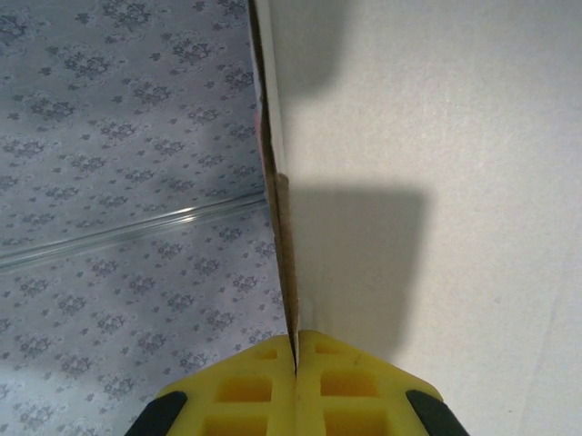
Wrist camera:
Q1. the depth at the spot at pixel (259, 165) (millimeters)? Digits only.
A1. 735

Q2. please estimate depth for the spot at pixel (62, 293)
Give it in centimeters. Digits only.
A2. 68.1

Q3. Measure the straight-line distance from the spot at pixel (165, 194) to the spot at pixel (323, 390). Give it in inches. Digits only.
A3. 27.5

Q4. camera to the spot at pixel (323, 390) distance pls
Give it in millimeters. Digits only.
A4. 71

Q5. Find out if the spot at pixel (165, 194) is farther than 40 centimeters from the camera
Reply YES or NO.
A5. YES.

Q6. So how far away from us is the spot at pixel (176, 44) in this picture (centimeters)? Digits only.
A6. 45.4

